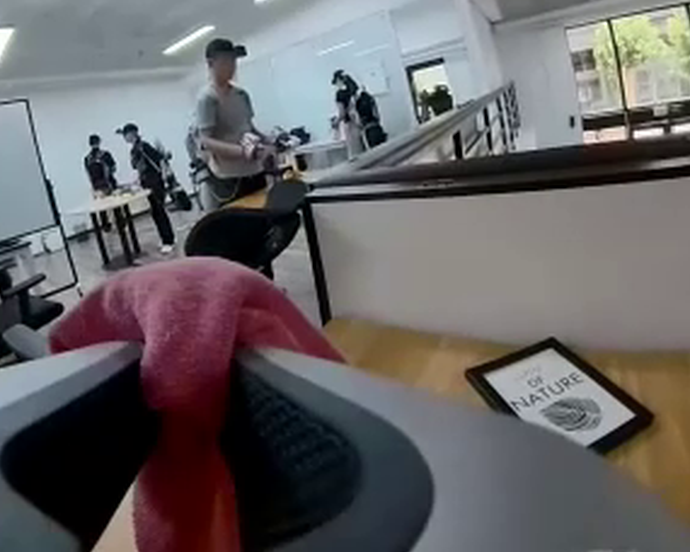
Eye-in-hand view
From where this photo was taken, how far away is the spot at 42,10? I need it in m. Use a full sentence. Answer: The camera sees the spot at 42,10 at a depth of 2.74 m.
How far does the spot at 291,267 lie from the point of view of this shot? I need it in m. Use a full sentence. Answer: Along the camera's viewing axis, the spot at 291,267 is 3.00 m out.
Let me know the depth of the spot at 323,15. I need it in m. Use a full sentence. Answer: The scene depth at the spot at 323,15 is 4.41 m.
Quick one: the spot at 374,253 nearer the lens than the spot at 233,383? Answer: nope
